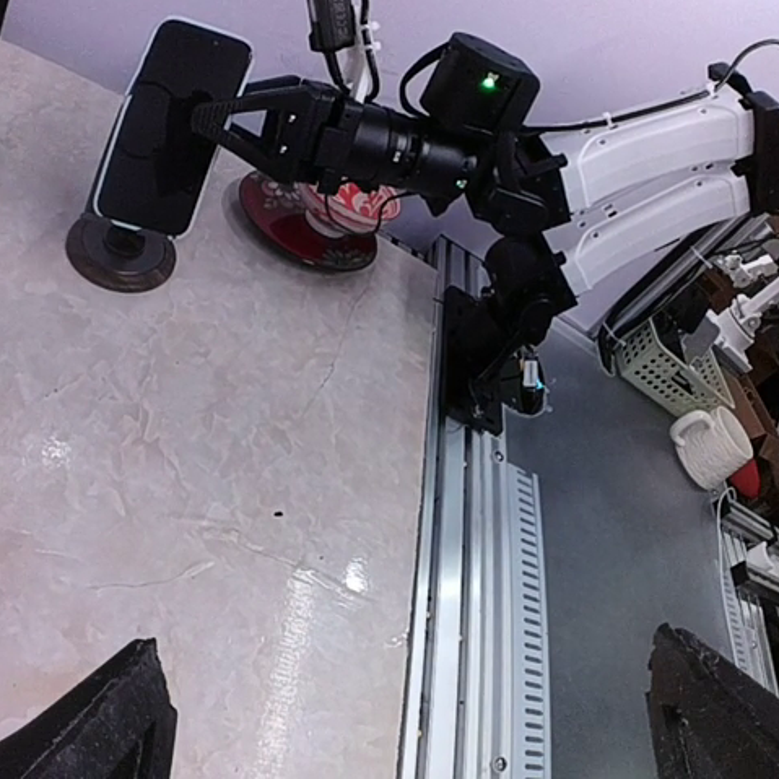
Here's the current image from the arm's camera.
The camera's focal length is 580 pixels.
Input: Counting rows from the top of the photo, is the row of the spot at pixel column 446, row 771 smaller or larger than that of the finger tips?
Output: larger
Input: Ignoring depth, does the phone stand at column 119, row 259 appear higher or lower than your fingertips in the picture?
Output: higher
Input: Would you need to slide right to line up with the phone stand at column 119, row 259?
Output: no
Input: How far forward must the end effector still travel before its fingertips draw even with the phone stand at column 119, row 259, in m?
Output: 0.341 m
